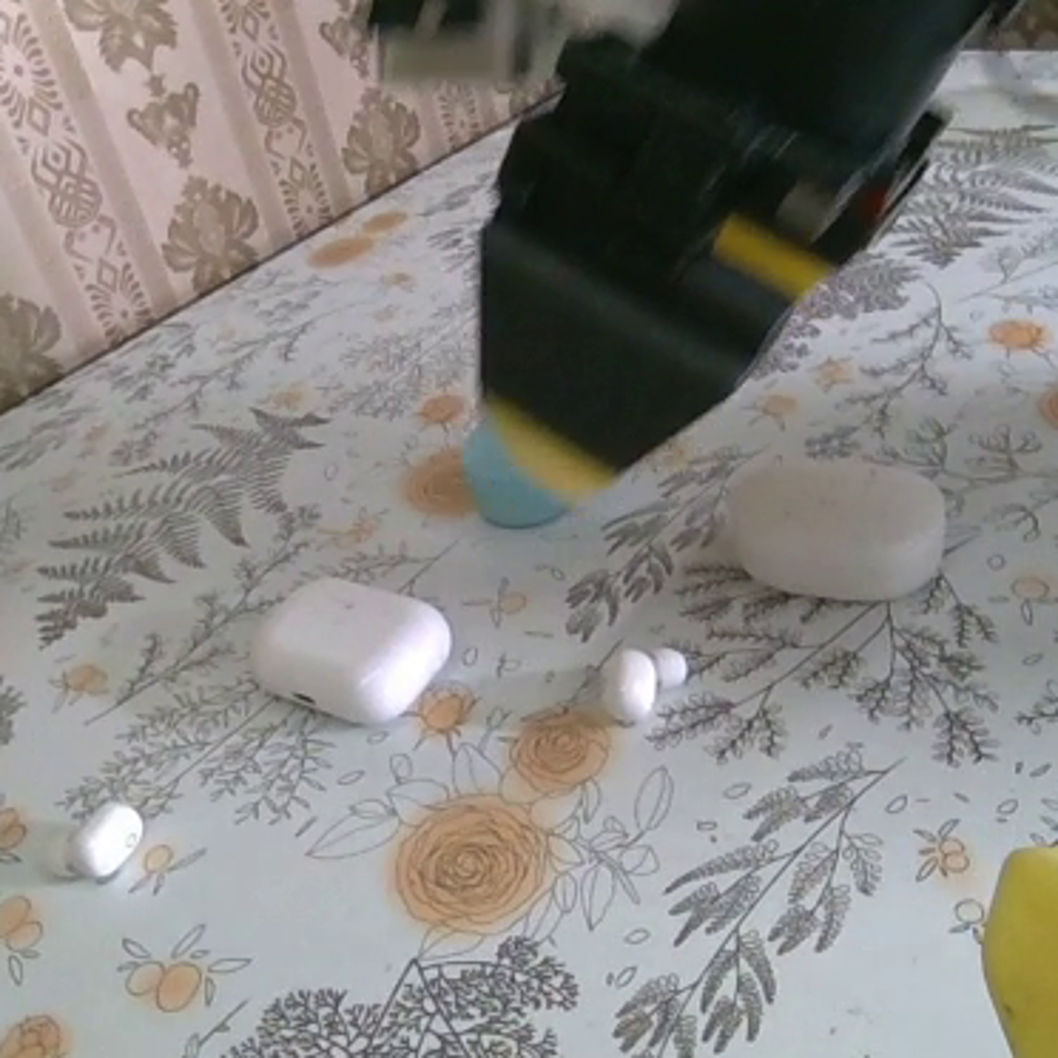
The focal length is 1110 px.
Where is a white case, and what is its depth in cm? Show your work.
Position in the image: (348, 649)
Opposite edges: (259, 624), (437, 675)
Span in the image = sqrt((437 - 259)**2 + (675 - 624)**2) = 185 px
Real span ~ 5.8 cm
Distance = focal length * real span / span in the image = 1110 * 5.8 / 185 = 34.8 cm
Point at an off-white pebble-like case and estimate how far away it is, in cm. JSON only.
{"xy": [837, 527], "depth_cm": 31.1}
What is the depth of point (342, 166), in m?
0.701
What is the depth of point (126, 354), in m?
0.601
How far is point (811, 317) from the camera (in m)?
0.455
